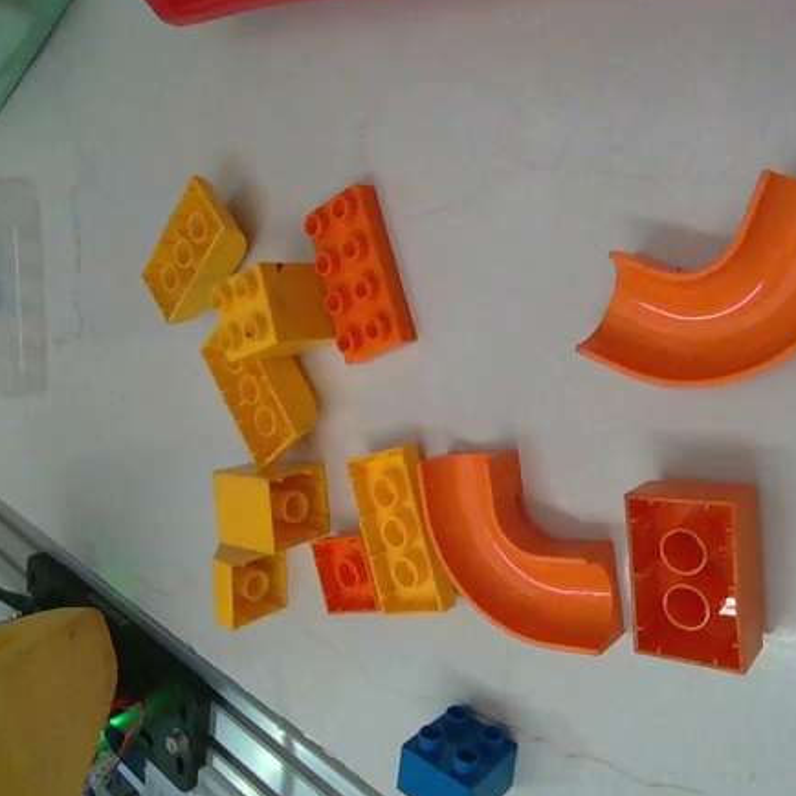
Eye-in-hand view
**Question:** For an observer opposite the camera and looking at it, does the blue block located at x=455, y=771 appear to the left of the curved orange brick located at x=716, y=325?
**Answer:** no

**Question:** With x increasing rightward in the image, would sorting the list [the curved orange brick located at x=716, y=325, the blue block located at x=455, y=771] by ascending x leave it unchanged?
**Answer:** no

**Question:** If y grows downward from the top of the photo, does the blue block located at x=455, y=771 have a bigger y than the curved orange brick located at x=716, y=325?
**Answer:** yes

